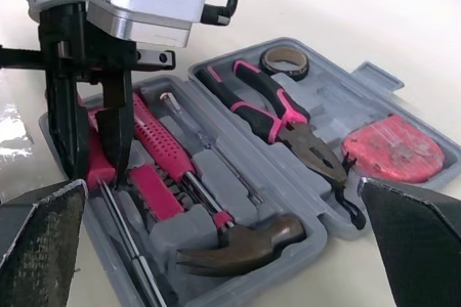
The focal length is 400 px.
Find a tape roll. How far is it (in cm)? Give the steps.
Position in the image: (284, 61)
Opposite edges: (262, 55), (308, 67)
Size in pixels = √((308 - 262)² + (67 - 55)²) = 48 px
Real size ≈ 4.2 cm
Depth = focal length · real size / size in pixels = 400 · 4.2 / 48 = 35.0 cm
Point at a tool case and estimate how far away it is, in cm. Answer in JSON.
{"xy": [374, 79], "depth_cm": 32.2}
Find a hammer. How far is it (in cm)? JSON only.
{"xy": [240, 246], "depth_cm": 22.2}
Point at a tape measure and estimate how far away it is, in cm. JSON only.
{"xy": [391, 150], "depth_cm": 26.8}
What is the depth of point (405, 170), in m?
0.256
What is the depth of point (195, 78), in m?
0.330
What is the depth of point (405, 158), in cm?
26.3
